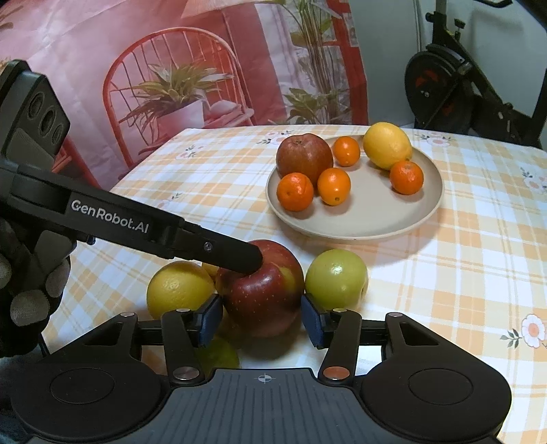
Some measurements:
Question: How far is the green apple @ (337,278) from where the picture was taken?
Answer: Depth: 14.1 centimetres.

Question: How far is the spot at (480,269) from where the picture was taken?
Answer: Depth: 15.9 centimetres.

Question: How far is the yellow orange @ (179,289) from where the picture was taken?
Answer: Depth: 18.1 centimetres.

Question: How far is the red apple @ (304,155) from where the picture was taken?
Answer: Depth: 25.8 centimetres.

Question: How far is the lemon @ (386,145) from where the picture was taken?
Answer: Depth: 24.6 centimetres.

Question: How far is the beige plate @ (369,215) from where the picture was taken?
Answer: Depth: 23.8 centimetres.

